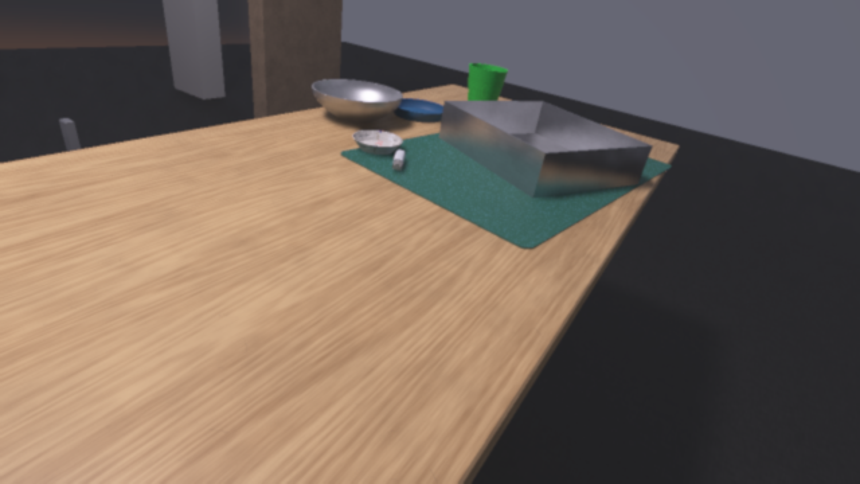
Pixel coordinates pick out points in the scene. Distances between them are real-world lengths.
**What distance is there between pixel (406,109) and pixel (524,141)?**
Approximately 374 millimeters

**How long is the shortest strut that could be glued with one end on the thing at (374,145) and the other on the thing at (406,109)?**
Approximately 149 millimeters

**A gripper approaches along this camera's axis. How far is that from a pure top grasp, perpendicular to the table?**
Approximately 60°

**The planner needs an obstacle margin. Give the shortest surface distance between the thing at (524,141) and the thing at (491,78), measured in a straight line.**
Approximately 122 millimeters

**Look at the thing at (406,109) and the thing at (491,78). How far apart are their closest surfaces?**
Approximately 85 millimeters

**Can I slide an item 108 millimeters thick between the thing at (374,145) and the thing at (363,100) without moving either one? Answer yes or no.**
No

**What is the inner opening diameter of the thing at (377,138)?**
Approximately 71 millimeters

